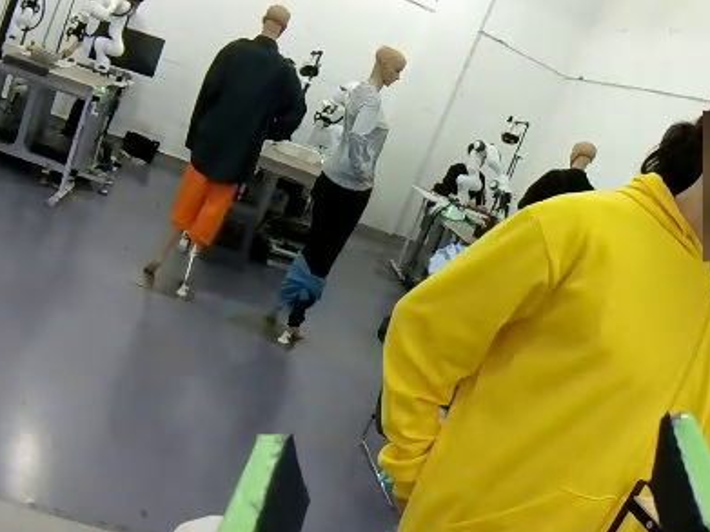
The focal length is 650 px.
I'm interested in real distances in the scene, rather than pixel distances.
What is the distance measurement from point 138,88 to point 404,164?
245.5cm

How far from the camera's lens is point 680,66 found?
4106 millimetres

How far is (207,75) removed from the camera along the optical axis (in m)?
3.207

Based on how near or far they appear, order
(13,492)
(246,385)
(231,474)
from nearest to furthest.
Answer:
1. (13,492)
2. (231,474)
3. (246,385)

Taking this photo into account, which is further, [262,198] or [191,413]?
[262,198]

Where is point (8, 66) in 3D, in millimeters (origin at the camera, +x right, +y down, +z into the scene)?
(-2062, -1145, 3376)

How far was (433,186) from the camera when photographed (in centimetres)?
598.6

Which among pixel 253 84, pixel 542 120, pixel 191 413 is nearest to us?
pixel 191 413

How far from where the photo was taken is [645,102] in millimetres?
4450

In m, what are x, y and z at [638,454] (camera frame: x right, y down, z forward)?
(0.347, 0.237, 0.737)

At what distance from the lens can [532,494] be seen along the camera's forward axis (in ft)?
2.450

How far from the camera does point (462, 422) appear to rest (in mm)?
790

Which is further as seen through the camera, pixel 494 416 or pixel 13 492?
pixel 13 492

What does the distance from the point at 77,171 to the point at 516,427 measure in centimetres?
424.7

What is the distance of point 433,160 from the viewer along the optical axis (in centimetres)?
589.9

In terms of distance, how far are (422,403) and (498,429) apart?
0.102 meters

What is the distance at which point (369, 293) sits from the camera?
4.618m

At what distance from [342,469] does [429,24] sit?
4.244 m

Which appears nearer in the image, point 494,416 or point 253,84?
point 494,416

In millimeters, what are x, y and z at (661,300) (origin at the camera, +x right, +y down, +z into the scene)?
(362, 42, 716)

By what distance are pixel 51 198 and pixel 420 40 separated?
11.046ft

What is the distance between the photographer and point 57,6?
418.6 centimetres

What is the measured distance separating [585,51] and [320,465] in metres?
4.800
